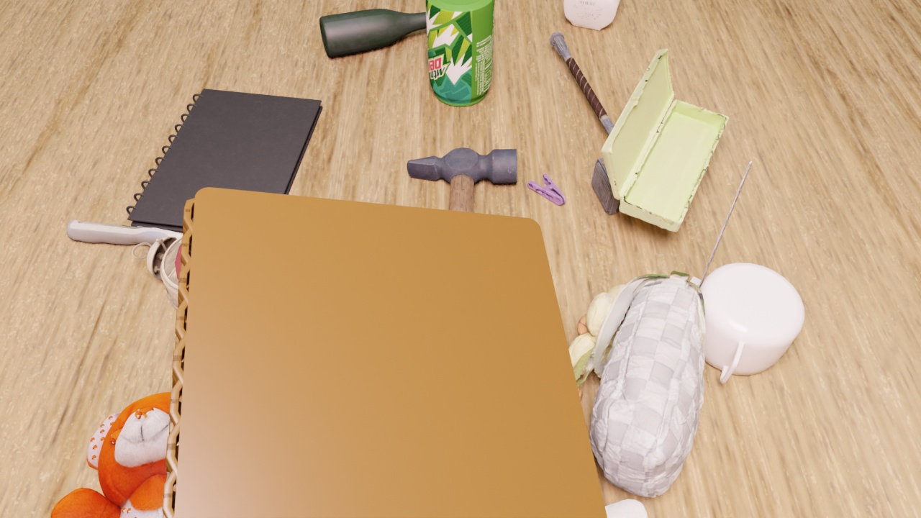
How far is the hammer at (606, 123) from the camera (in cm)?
83.2
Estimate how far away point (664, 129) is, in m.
0.684
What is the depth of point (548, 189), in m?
0.760
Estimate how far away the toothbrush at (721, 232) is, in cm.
61.2
